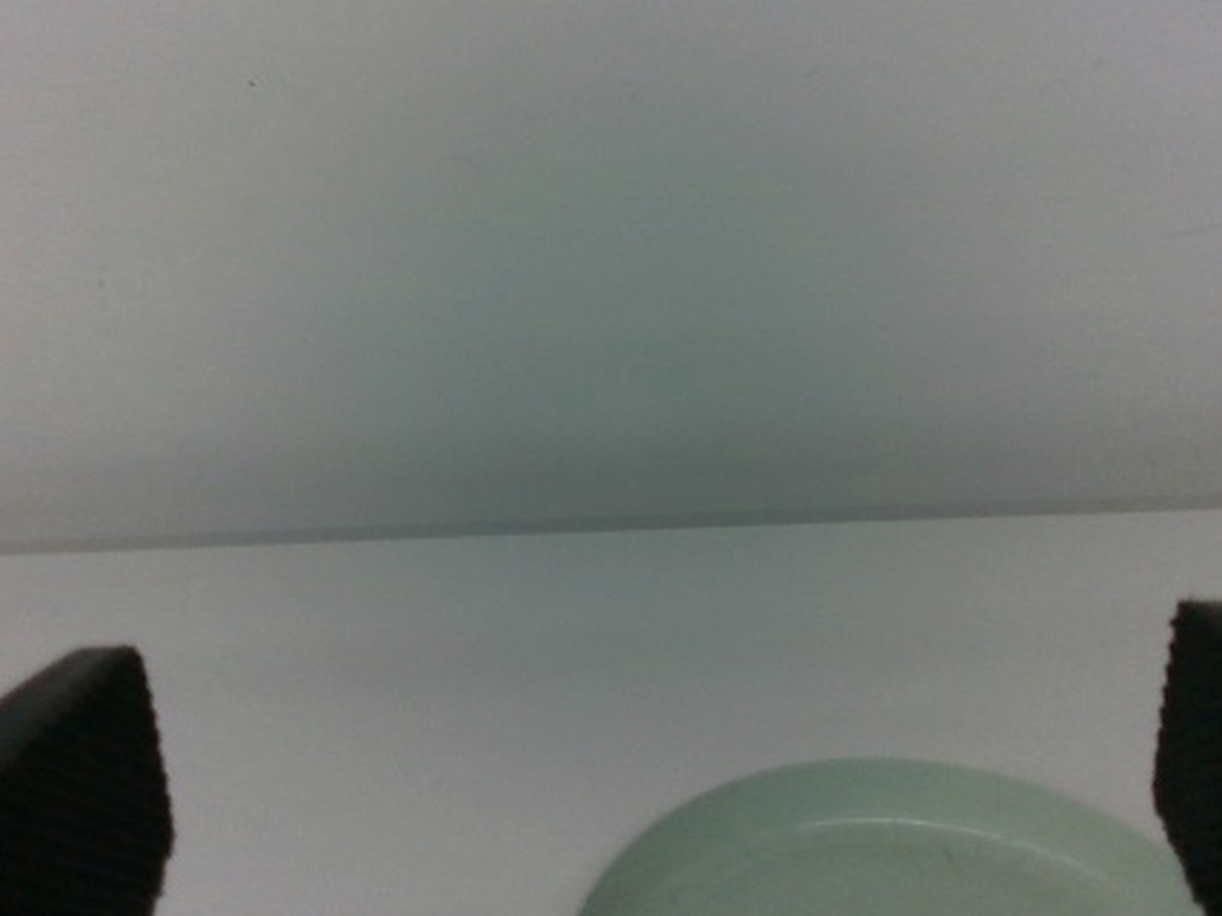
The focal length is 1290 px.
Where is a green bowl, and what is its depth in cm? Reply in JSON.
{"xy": [905, 848], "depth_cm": 41.3}
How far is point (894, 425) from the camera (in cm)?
67.8
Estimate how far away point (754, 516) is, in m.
0.696
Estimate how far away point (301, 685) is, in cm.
50.0
